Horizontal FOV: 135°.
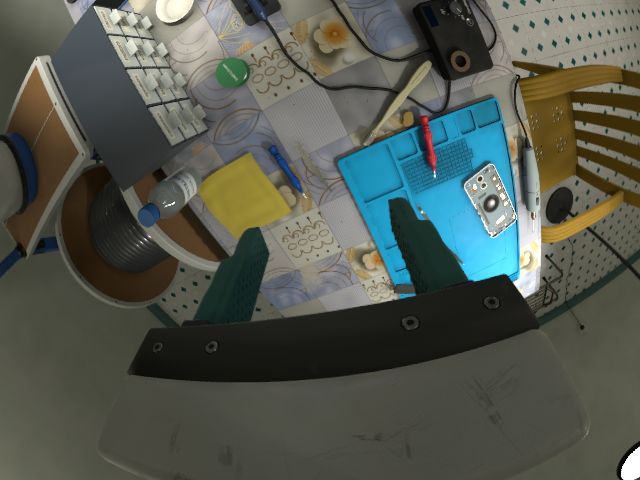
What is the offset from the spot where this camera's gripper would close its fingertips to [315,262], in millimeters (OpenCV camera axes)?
(-12, 52, 392)

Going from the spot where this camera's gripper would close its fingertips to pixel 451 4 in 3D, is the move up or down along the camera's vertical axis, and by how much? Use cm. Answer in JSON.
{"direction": "up", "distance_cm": 32.4}

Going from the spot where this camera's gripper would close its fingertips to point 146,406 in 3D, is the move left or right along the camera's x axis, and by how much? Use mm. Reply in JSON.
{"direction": "left", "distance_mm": 46}

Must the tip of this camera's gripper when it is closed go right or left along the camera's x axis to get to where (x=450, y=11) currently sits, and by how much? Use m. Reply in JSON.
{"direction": "right", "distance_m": 0.181}

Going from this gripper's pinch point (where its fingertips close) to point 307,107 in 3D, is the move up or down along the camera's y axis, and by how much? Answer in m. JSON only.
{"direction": "up", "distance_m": 0.199}

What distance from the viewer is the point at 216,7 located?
0.292 m

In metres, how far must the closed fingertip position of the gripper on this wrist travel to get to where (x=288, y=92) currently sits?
0.318

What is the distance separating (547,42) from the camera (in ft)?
2.394

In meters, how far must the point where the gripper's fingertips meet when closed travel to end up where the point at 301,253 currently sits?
0.386

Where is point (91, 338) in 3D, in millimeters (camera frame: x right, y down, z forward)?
(-1322, 570, 1100)

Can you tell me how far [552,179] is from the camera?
0.715 metres

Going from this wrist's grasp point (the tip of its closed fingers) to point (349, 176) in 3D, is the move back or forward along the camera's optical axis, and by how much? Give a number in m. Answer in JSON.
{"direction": "forward", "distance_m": 0.288}

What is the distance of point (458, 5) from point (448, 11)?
0.019 m

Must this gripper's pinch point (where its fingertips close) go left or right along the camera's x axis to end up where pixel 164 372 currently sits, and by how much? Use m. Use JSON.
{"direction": "left", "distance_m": 0.045}

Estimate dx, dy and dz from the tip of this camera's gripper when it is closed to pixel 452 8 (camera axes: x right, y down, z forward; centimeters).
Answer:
(18.3, -31.9, 9.7)

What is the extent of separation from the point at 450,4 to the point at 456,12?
0.048ft

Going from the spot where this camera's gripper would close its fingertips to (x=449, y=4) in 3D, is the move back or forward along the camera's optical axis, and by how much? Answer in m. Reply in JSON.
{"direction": "forward", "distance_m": 0.094}

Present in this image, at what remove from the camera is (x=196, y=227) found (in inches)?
23.83

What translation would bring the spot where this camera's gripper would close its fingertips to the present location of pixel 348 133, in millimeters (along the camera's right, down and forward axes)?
(42, -163, 256)

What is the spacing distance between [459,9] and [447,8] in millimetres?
18
